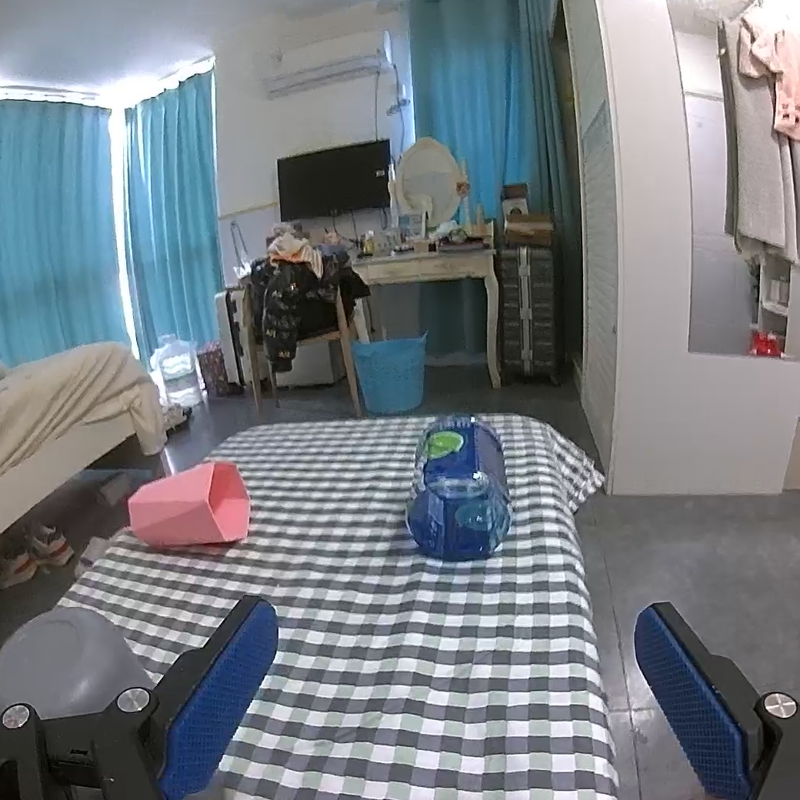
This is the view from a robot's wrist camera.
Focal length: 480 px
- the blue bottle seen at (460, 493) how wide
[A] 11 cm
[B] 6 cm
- B
